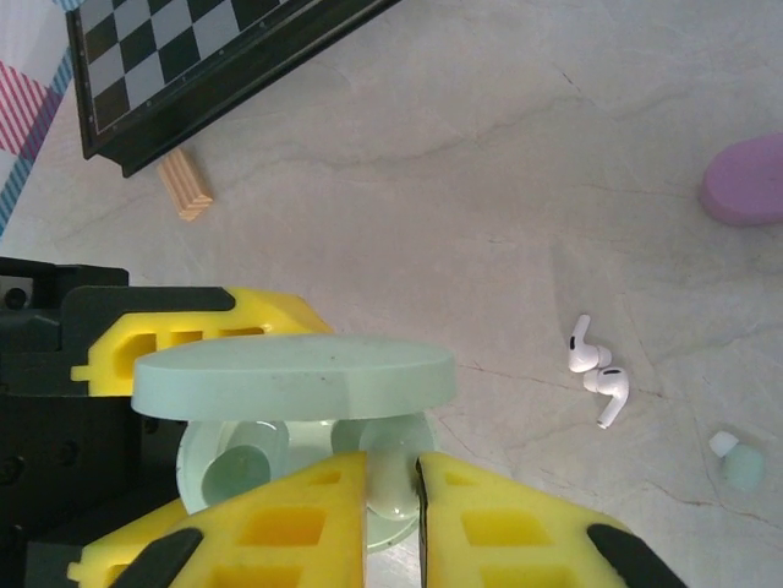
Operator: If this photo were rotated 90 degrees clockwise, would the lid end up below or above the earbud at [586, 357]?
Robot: above
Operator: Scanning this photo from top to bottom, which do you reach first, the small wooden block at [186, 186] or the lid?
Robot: the small wooden block
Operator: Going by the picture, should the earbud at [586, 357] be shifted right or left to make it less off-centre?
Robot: left
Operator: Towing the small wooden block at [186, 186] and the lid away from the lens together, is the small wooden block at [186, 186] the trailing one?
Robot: no
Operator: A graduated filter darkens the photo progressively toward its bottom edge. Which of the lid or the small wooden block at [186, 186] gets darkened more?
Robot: the lid
